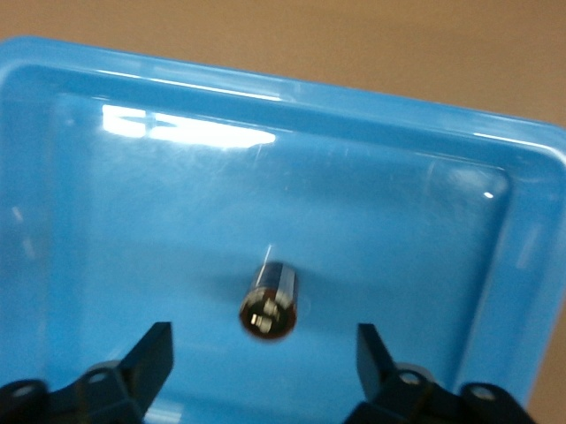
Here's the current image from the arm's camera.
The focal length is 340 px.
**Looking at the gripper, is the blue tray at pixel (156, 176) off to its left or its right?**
Left

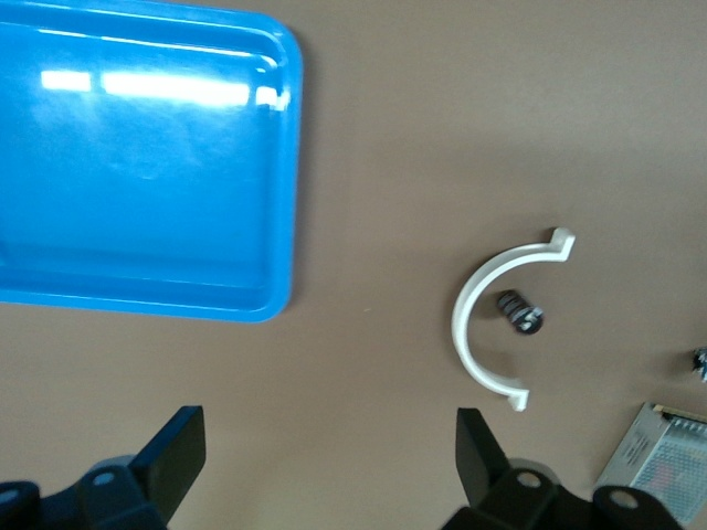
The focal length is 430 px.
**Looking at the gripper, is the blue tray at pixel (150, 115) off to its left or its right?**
Left

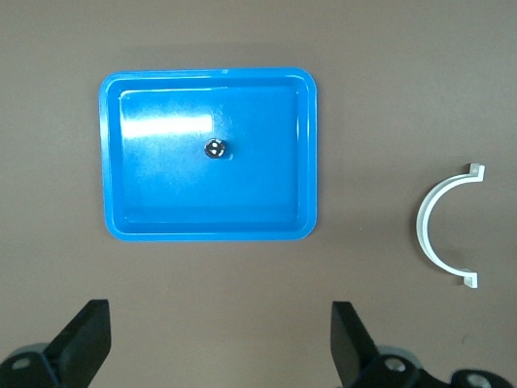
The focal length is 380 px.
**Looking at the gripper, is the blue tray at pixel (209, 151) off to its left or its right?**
Left

